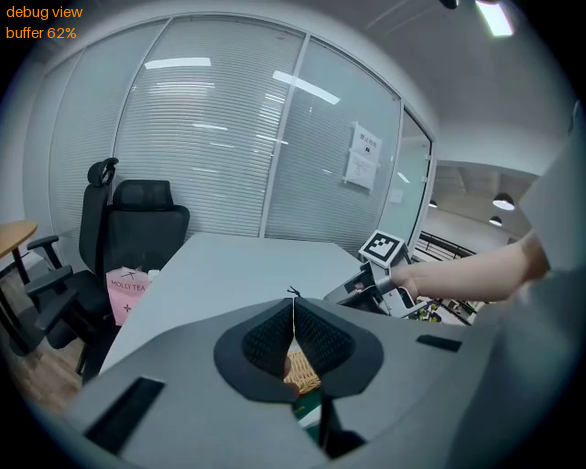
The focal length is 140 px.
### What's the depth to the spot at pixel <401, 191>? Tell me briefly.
It's roughly 127.2 cm from the lens.

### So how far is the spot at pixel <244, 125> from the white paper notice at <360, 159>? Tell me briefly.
Estimated: 85.3 cm.

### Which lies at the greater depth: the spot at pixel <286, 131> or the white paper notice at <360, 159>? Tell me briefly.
It's the white paper notice at <360, 159>.

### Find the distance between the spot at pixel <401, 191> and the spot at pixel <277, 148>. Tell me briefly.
They're about 140.1 cm apart.

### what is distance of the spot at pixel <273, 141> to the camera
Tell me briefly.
Somewhere near 73.4 cm.

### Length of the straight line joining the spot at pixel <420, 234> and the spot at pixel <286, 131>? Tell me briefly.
Close to 223.8 cm.

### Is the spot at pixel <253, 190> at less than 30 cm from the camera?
no

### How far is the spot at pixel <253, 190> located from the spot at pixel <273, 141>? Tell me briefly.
About 32.4 cm, straight-line.

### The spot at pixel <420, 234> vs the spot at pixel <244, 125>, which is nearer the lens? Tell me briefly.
the spot at pixel <244, 125>

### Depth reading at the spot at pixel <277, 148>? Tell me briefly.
The spot at pixel <277, 148> sits about 74.5 cm away.

